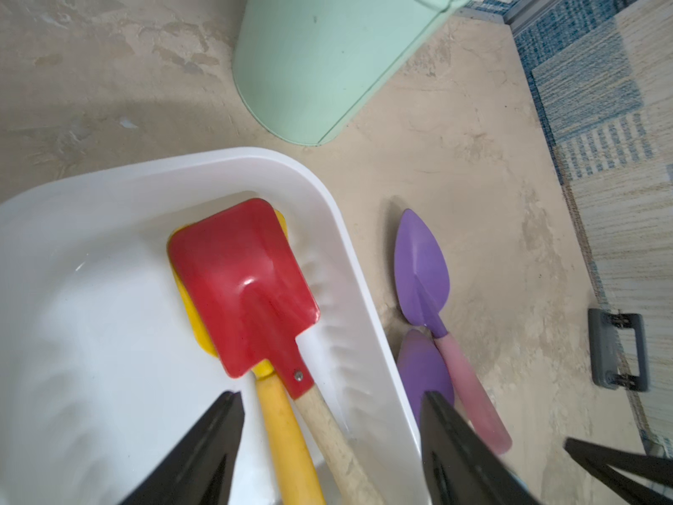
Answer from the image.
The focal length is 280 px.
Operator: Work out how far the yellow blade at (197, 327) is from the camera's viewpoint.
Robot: 6.7 inches.
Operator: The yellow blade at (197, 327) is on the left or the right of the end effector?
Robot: Left.
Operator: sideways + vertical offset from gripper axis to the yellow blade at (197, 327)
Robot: 3.2 inches left and 1.2 inches down.
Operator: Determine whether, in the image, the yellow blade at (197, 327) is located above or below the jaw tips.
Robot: Above.
